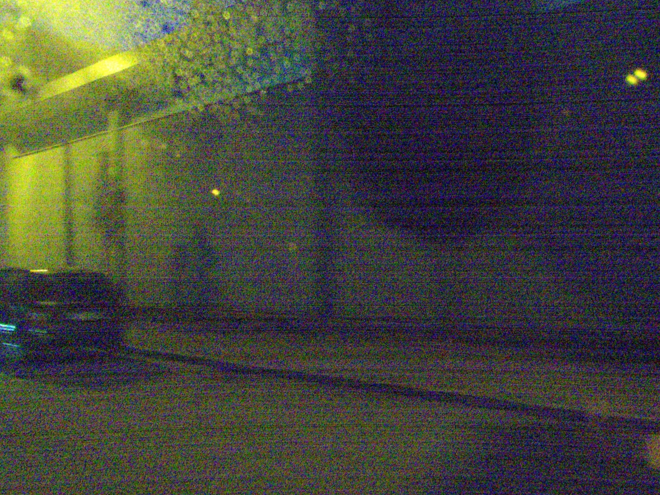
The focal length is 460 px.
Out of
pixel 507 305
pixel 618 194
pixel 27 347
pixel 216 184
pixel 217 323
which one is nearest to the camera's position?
pixel 27 347

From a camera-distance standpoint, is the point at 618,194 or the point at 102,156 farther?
the point at 102,156

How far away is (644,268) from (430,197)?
3.84 m

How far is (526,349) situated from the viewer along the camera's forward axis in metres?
7.10

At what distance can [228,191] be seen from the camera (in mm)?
13221

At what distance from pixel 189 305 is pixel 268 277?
333 centimetres

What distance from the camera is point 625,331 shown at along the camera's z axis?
24.9 feet

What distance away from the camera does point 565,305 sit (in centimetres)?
816

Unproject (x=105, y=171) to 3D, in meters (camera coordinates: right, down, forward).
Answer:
(-6.67, -2.15, 14.17)

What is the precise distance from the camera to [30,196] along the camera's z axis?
65.2ft

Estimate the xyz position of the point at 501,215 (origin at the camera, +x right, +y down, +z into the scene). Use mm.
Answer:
(3248, -580, 8444)

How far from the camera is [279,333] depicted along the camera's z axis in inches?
375

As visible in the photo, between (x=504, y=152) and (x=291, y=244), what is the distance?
6.23 meters

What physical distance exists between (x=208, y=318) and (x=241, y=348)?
4.09 m

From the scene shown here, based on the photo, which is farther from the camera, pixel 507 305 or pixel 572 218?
pixel 507 305

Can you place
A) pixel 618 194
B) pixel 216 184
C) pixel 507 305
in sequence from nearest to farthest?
pixel 618 194
pixel 507 305
pixel 216 184

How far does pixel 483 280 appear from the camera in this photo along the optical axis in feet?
29.7

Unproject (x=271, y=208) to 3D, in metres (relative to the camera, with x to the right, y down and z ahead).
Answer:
(-1.54, -0.99, 12.28)

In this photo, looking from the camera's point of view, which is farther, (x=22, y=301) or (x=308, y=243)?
(x=308, y=243)

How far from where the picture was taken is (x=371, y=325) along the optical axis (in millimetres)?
9903

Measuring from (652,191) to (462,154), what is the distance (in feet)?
11.7

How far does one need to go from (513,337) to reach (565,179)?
2971mm

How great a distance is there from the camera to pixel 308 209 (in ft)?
38.1
